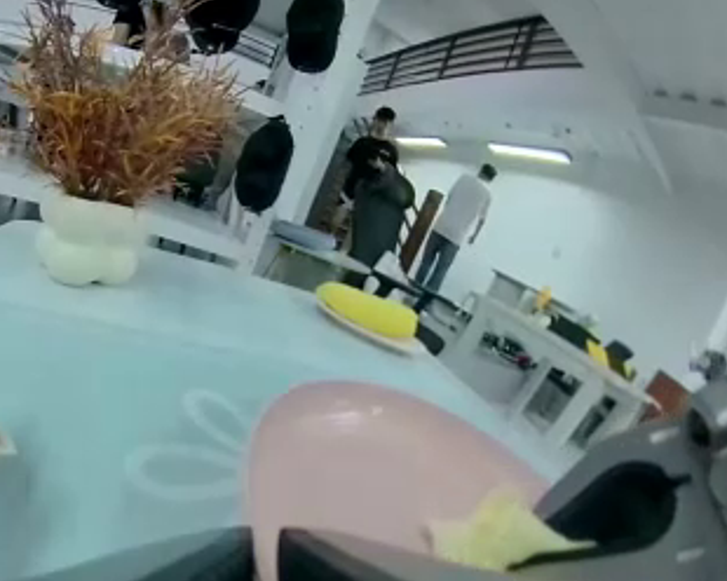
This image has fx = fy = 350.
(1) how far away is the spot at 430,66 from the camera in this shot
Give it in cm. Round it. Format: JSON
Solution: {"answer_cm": 475}
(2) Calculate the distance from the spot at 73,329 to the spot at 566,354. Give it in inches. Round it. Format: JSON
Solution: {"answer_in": 51}
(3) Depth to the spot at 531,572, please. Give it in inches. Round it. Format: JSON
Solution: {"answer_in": 6}
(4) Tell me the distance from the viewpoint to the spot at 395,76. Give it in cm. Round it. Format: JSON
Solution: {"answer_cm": 531}
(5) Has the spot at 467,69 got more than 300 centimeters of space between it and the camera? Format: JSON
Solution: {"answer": true}
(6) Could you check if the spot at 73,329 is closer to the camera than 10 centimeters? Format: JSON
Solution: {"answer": false}
